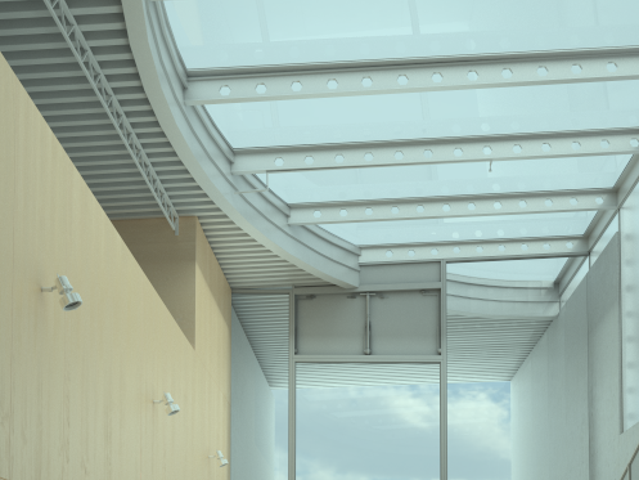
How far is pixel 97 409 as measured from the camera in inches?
287

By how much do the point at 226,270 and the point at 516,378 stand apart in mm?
3965

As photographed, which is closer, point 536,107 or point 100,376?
point 100,376

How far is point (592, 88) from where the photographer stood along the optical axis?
35.1 ft

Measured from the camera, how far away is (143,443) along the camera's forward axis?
870 cm

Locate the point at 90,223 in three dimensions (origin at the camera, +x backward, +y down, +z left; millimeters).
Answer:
(-7470, -77, 1467)

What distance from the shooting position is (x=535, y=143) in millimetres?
11672

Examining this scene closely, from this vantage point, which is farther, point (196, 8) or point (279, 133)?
point (279, 133)

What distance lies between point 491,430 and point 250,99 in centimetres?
606

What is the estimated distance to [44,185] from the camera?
21.2ft

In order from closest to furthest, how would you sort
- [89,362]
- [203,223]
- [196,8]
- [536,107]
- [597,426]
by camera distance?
[89,362], [196,8], [536,107], [203,223], [597,426]

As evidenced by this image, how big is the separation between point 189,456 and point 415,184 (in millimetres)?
4108

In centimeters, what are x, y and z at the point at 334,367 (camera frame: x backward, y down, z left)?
(-1449, 163, -19)

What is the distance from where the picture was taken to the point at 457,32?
964cm

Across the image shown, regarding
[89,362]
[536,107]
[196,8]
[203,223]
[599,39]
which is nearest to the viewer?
[89,362]

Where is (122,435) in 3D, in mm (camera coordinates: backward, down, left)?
(-7995, 1393, 1439)

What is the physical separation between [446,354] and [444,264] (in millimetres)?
1198

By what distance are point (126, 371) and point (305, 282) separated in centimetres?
655

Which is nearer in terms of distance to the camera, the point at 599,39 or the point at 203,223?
the point at 599,39

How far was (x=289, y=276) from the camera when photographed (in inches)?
568

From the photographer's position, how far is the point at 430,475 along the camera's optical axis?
45.8 feet

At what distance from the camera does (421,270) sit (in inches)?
585

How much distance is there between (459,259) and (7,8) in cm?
802
